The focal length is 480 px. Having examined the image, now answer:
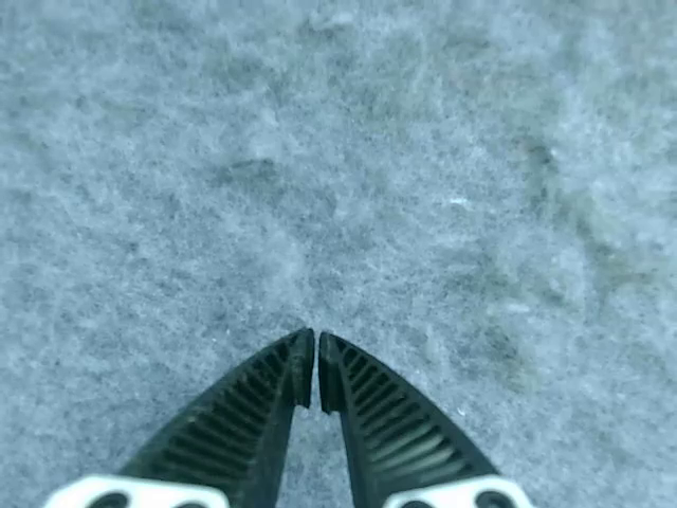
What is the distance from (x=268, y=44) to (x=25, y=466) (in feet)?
0.455

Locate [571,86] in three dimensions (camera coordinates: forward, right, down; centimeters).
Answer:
(14.0, 6.4, -4.9)

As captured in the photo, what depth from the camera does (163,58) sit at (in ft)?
0.480

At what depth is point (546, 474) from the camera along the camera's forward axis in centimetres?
12.5

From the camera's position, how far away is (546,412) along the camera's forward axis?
127 mm

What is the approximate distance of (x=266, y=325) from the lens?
0.134m

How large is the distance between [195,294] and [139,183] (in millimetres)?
37

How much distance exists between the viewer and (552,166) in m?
0.136

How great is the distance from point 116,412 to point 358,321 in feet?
0.233

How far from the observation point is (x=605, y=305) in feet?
0.428

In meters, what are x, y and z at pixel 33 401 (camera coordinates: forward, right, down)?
(0.133, -0.089, 0.041)

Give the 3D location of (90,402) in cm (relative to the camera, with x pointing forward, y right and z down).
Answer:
(13.2, -7.2, 4.1)

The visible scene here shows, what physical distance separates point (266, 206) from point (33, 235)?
6.9 centimetres

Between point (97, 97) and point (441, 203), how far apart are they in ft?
0.355

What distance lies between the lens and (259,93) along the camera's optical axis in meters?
0.144

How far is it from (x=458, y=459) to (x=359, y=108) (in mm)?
100

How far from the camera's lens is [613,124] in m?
0.138

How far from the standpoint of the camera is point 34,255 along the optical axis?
13.9cm
